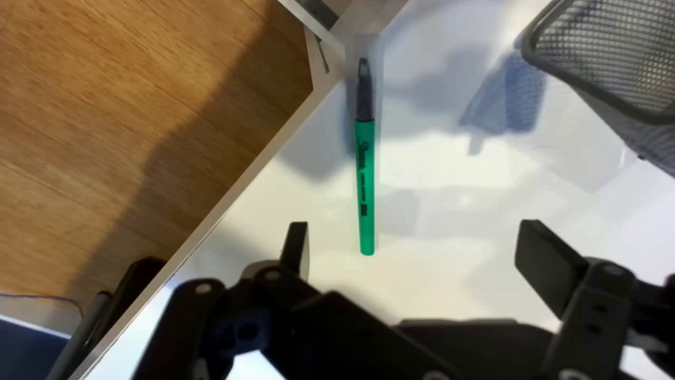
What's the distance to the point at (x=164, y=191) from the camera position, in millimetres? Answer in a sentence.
The point at (x=164, y=191) lies at roughly 1034 millimetres from the camera.
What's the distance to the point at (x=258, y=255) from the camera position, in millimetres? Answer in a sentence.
The point at (x=258, y=255) lies at roughly 247 millimetres from the camera.
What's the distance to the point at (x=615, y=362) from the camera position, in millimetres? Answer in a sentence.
The point at (x=615, y=362) lies at roughly 72 millimetres from the camera.
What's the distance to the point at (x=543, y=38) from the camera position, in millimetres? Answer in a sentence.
The point at (x=543, y=38) lies at roughly 194 millimetres from the camera.
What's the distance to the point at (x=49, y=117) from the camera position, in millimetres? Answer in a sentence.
The point at (x=49, y=117) lies at roughly 901 millimetres from the camera.
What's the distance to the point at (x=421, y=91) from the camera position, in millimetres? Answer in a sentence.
The point at (x=421, y=91) lies at roughly 203 millimetres from the camera.
